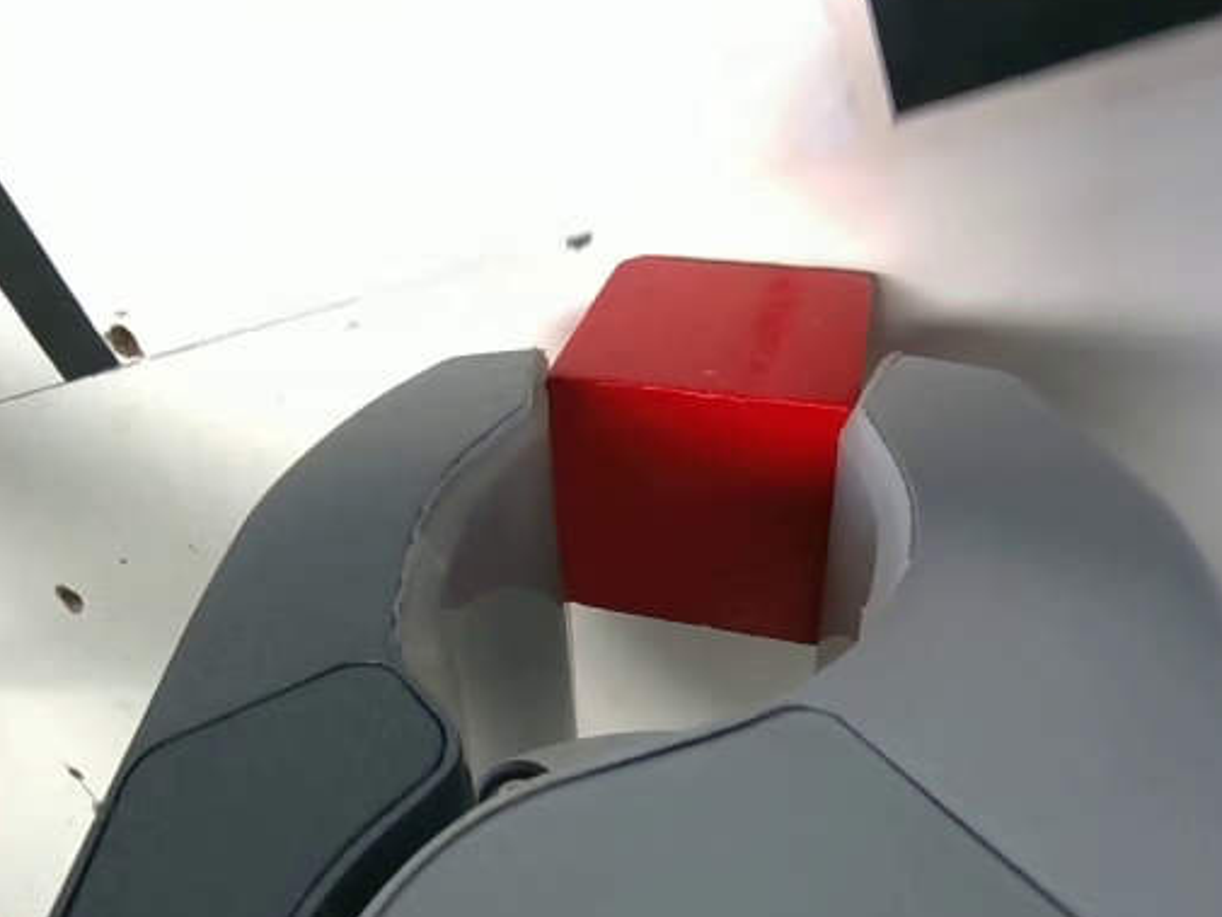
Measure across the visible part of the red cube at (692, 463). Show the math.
Actual span ≈ 5.6 cm
Edges: (666, 620), (727, 263)
Span in the image = √((727 - 666)² + (620 - 263)²) = 362 px
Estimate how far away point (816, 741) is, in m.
0.061
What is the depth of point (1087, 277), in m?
0.136
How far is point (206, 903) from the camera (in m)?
0.060
